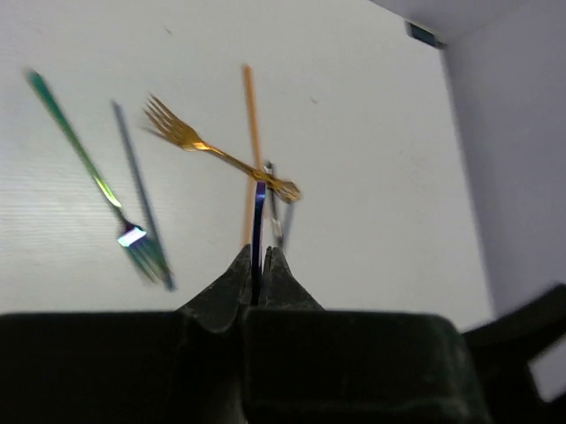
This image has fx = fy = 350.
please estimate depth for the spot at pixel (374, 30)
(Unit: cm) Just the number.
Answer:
59.9
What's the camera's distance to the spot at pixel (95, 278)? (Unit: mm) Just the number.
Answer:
296
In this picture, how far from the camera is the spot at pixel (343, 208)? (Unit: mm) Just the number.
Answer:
482
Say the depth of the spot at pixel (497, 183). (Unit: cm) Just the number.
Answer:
70.3
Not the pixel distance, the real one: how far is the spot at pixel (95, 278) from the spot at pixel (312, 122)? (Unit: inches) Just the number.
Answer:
12.9
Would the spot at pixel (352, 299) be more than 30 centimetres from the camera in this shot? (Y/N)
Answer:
Y.
